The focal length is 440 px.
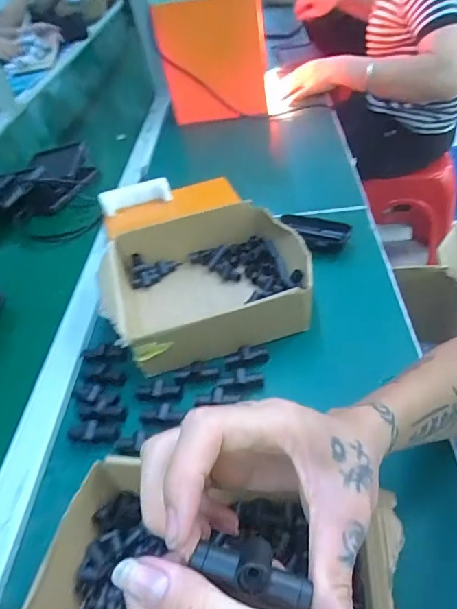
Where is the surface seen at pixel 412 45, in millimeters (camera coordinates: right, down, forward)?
(402, -557, 939)

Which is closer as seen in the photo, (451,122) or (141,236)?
(141,236)

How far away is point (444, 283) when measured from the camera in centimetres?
69.9

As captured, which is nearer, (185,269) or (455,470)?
(455,470)

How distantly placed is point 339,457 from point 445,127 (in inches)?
45.02

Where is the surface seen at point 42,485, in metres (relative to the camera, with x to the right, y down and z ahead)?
(-0.175, 0.174, 0.425)

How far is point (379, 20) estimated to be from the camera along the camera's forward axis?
1019 mm

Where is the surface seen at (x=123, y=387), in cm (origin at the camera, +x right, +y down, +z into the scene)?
(-11.5, 9.4, 49.9)

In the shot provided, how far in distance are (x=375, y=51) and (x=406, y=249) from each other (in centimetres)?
74.2

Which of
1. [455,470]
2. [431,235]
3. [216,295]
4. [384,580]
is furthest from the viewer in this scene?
[431,235]

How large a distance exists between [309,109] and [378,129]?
227 mm

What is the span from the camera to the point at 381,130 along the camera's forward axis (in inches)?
42.99

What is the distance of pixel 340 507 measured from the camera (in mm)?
188

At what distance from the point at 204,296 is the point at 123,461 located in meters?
0.290

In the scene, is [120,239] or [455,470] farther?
[120,239]

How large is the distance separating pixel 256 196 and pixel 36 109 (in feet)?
5.661

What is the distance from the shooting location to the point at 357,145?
1.116m

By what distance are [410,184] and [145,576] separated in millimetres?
1256

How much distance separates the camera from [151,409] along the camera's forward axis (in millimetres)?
460

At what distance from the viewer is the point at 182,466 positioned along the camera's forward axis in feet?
0.527

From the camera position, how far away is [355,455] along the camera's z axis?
0.209 metres

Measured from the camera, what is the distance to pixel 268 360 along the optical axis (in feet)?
1.609

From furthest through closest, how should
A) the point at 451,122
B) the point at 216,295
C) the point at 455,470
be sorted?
1. the point at 451,122
2. the point at 216,295
3. the point at 455,470
